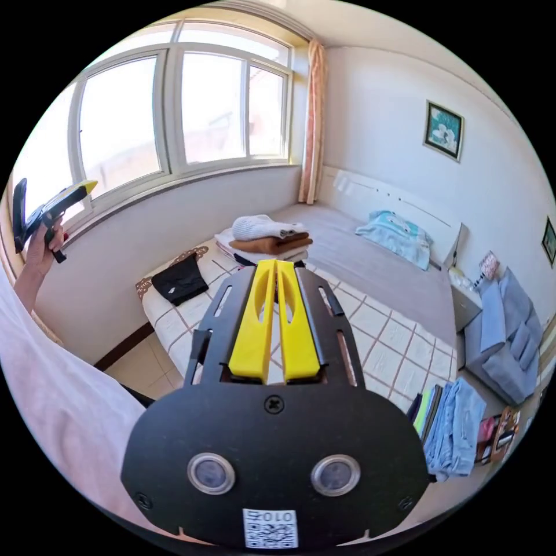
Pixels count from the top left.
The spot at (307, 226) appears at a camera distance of 72.2 in.
